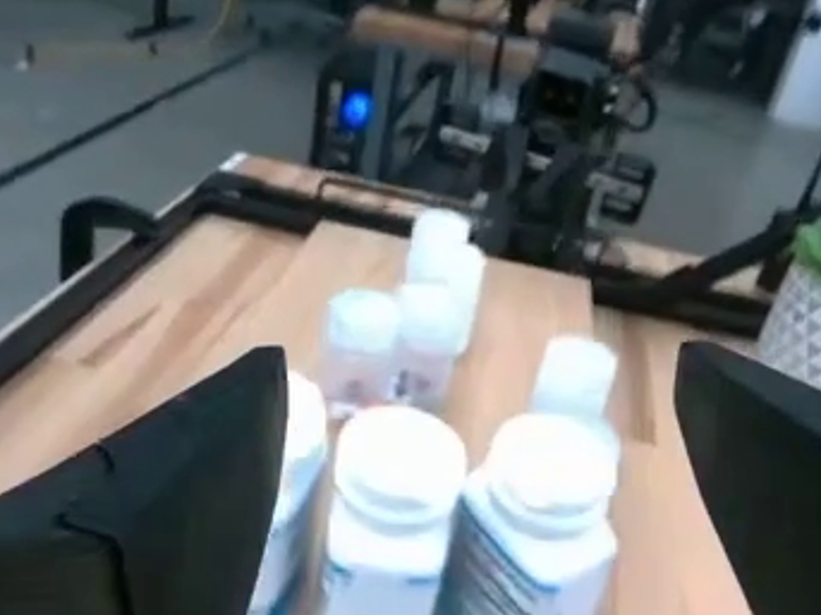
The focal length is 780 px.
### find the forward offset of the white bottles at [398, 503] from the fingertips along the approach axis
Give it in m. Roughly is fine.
0.09 m

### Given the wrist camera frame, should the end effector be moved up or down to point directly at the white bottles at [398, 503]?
down

